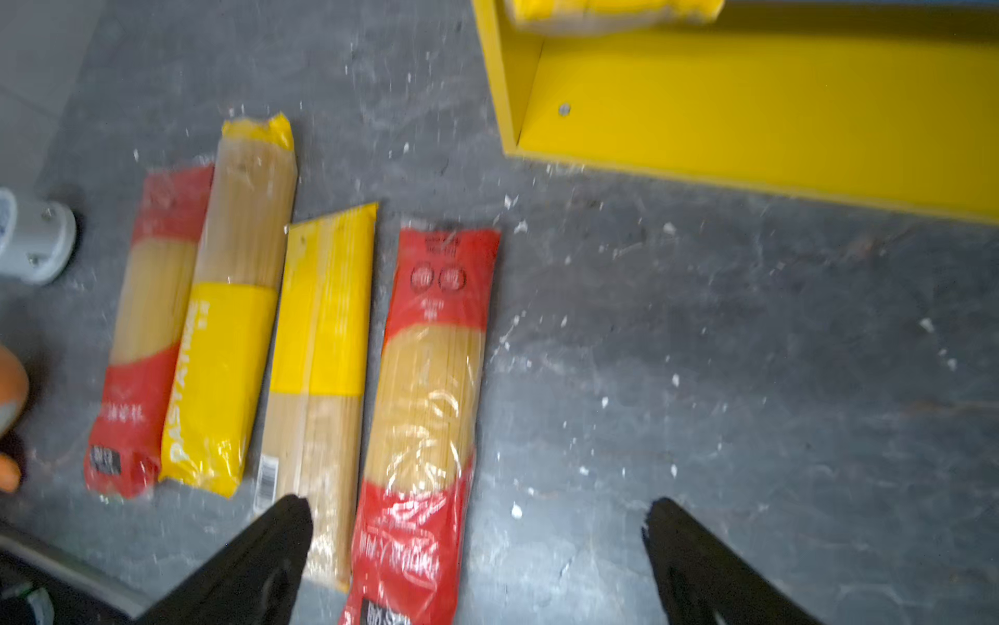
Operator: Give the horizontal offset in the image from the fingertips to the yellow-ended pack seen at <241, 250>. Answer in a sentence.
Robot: The lateral offset of the yellow-ended pack seen at <241, 250> from the gripper fingertips is 8.1 in to the left.
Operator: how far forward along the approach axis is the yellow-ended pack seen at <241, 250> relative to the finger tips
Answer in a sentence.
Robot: Counting only the direction the gripper points, the yellow-ended pack seen at <241, 250> is ahead of the jaw tips by 9.4 in.
